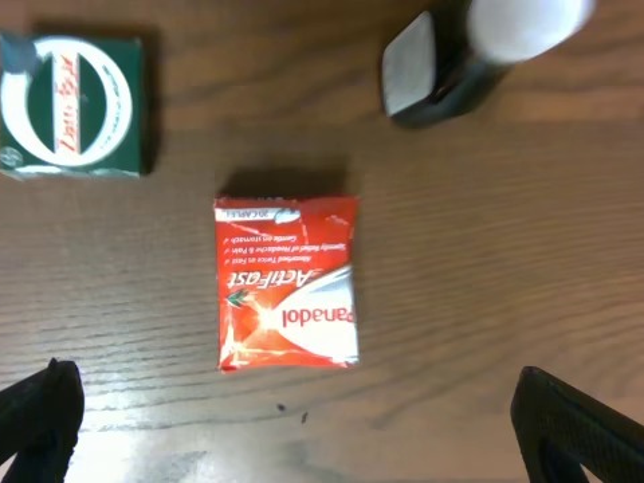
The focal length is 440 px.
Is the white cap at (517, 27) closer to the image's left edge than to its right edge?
no

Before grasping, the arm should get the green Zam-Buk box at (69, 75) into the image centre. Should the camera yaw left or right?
left

